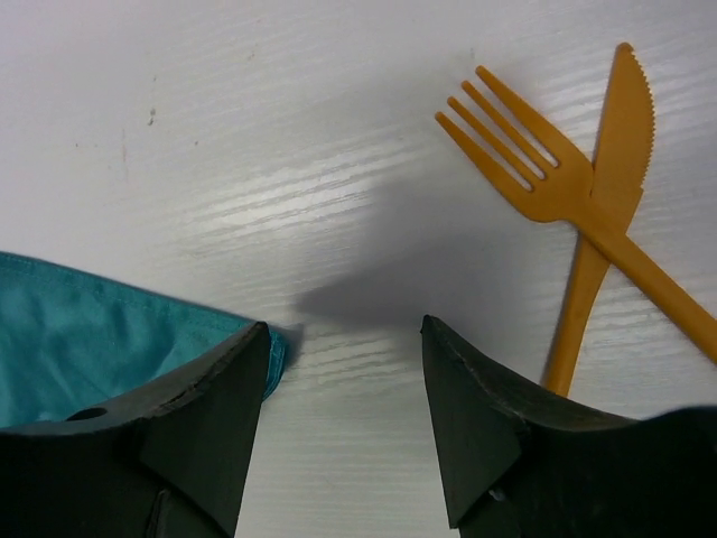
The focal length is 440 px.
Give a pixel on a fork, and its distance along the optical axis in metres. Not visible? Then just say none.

<527, 179>, 0.131 m

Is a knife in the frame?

Yes.

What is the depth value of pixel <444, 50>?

That's 0.127 m.

